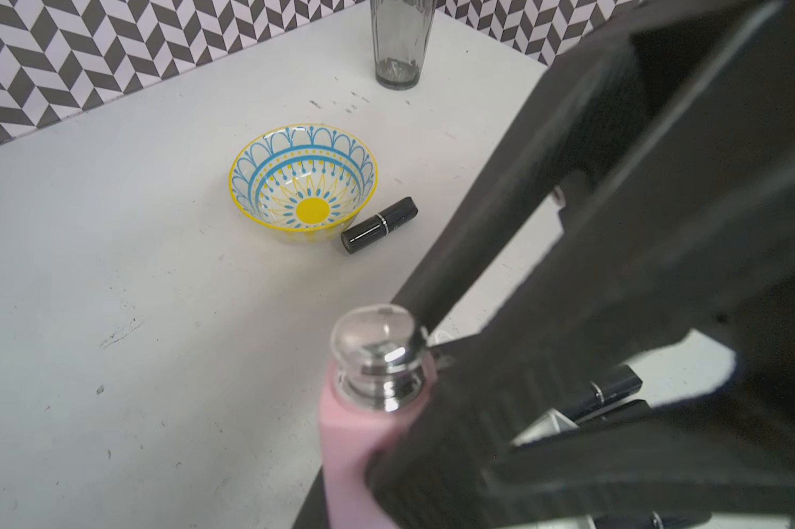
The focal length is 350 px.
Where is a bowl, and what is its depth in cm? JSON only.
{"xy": [306, 171], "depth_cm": 34.5}
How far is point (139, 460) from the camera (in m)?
0.230
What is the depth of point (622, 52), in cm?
6.7
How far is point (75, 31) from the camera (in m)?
0.383
